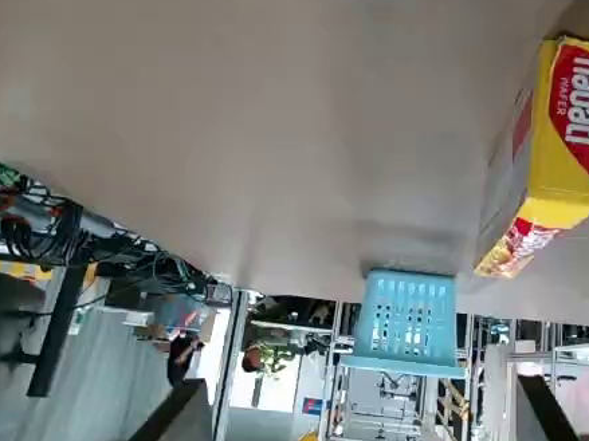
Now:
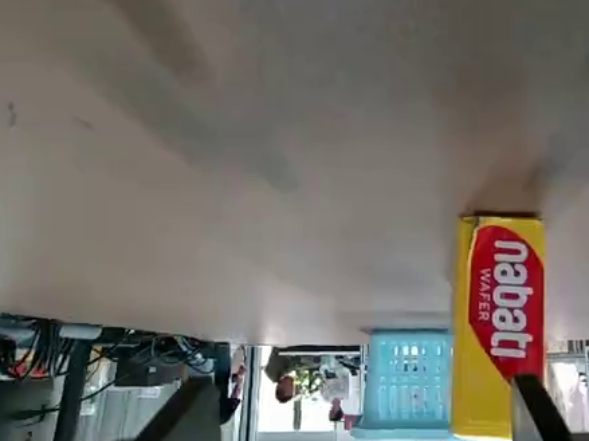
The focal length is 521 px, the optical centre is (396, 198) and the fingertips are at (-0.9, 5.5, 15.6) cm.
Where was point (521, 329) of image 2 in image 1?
out of view
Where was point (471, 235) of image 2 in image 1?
[554, 51]
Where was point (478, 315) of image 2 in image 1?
[556, 110]
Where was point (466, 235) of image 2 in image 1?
[548, 53]
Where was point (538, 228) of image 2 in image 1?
out of view
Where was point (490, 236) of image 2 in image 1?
[570, 53]
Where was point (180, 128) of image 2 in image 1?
out of view
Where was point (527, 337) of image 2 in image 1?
out of view
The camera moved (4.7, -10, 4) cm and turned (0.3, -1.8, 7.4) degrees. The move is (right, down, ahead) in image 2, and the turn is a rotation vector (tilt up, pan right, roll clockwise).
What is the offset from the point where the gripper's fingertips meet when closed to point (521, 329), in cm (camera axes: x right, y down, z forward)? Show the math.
Same point in image 1: out of view, so can't triangulate
Estimated depth ≈ 21.0 cm
Right of the camera = (x - centre x) * depth / focal length = (521 - 396) * 21.0 / 521 = 5.0 cm
Down from the camera = (y - centre y) * depth / focal length = (329 - 198) * 21.0 / 521 = 5.3 cm
From the fingertips = (right, down, depth) - fingertips = (5.0, 5.3, 21.0) - (-0.9, 5.5, 15.6) = (5.9, -0.2, 5.4) cm
Would the fingertips close on that exact spot? no
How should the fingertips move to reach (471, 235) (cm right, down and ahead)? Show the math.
Same point in image 1: (554, 51)
Lens distortion: small
Corrected for the turn = (554, 51) rotated by (-0.3, 1.8, -7.4) degrees = (551, 32)
Disparity in y = 32 - 235 = -203 px
Pixels from centre = 32 - 198 = -166 px
Depth = (focal length * move down - pixels from centre * move ahead) / disparity = (521 * (-10) - (-166) * 4) / (-203) = (-5210 - (-664)) / (-203) = -4546 / (-203) = 22.4 cm
Right of the camera = (x - centre x) * depth / focal length = (471 - 396) * 22.4 / 521 = 3.2 cm
Down from the camera = (y - centre y) * depth / focal length = (235 - 198) * 22.4 / 521 = 1.6 cm
From the fingertips = (right, down, depth) - fingertips = (3.2, 1.6, 22.4) - (-0.9, 5.5, 15.6) = (4.1, -3.9, 6.8) cm
Would the fingertips close on that exact spot? no
